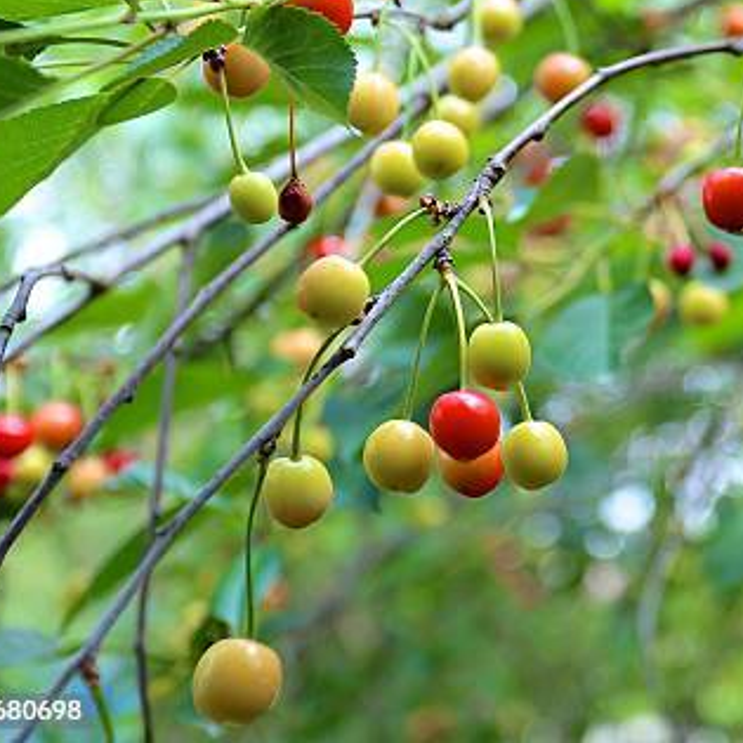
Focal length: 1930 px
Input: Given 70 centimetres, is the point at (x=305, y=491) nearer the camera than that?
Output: Yes.
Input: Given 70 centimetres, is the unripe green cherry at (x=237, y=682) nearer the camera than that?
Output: Yes.
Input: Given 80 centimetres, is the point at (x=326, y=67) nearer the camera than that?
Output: Yes.
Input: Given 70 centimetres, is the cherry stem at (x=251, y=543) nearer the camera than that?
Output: Yes.
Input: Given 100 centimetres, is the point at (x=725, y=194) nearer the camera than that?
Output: Yes.
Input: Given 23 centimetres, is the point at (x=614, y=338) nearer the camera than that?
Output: No.
